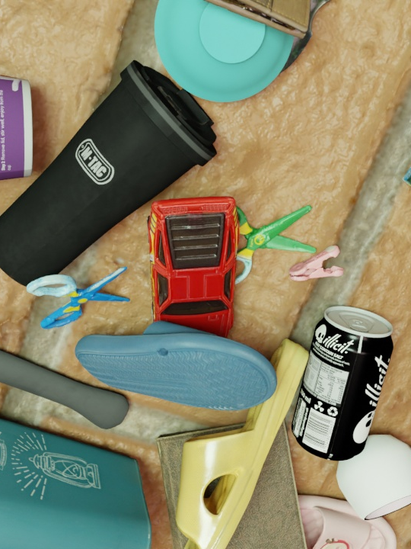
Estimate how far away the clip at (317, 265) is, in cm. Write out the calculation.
Edges: (290, 278), (342, 268)
Physical size across the line of sight ≈ 5.4 cm
Size in pixels = √((342 - 290)² + (278 - 268)²) = 53 px
Focal length ≈ 700 px
Distance = focal length · physical size / size in pixels = 700 · 5.4 / 53 = 71.3 cm
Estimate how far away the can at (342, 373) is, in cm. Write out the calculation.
Edges: (362, 309), (322, 458)
Physical size across the line of sight ≈ 16.1 cm
Size in pixels = √((362 - 322)² + (458 - 309)²) = 154 px
Distance = focal length · physical size / size in pixels = 700 · 16.1 / 154 = 73.2 cm
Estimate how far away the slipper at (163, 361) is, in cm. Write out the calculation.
Edges: (78, 342), (275, 390)
Physical size across the line of sight ≈ 19.5 cm
Size in pixels = √((275 - 78)² + (390 - 342)²) = 203 px
Distance = focal length · physical size / size in pixels = 700 · 19.5 / 203 = 67.2 cm
